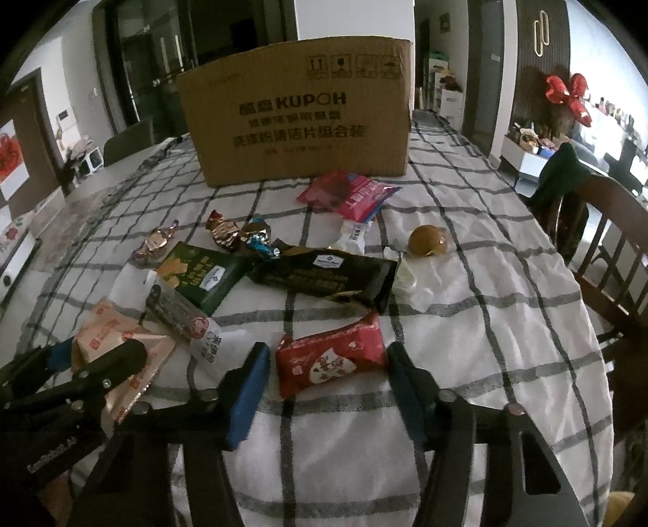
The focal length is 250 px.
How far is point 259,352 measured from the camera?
0.11 meters

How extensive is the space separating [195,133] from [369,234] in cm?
21.4

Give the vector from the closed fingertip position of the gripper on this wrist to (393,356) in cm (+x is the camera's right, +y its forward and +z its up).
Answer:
(2.8, -2.6, 0.3)

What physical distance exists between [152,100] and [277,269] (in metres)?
2.04

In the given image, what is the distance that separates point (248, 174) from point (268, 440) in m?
0.25

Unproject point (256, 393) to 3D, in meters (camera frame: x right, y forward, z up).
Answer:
(-0.029, 0.091, -0.046)

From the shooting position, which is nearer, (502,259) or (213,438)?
(213,438)

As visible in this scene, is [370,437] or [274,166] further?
[274,166]

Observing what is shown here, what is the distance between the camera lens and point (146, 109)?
3.826 ft

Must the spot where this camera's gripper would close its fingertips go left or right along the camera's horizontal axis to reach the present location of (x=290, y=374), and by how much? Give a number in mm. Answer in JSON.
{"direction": "left", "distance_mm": 18}

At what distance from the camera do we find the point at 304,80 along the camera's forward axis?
0.549 ft

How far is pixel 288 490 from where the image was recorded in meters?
0.08

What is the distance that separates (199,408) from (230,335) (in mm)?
57

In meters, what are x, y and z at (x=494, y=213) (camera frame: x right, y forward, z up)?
(0.160, 0.196, 0.063)

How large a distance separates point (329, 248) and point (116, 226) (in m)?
0.32

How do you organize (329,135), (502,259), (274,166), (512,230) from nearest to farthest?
(502,259) → (512,230) → (329,135) → (274,166)

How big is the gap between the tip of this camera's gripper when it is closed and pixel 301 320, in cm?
2.4

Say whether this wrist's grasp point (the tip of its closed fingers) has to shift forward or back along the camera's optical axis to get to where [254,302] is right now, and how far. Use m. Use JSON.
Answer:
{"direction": "forward", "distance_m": 0.024}

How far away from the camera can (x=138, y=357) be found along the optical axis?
0.11m

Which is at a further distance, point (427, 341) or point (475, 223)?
point (475, 223)

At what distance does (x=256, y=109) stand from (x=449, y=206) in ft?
0.67

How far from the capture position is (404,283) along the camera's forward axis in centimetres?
14.6

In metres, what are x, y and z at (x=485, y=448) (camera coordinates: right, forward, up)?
(0.077, 0.083, -0.082)

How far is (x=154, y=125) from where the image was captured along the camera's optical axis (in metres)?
1.29

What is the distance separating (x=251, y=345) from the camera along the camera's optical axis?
4.82 inches

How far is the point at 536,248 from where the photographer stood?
16.0 centimetres

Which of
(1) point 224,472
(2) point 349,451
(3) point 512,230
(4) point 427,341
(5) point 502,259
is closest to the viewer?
(1) point 224,472
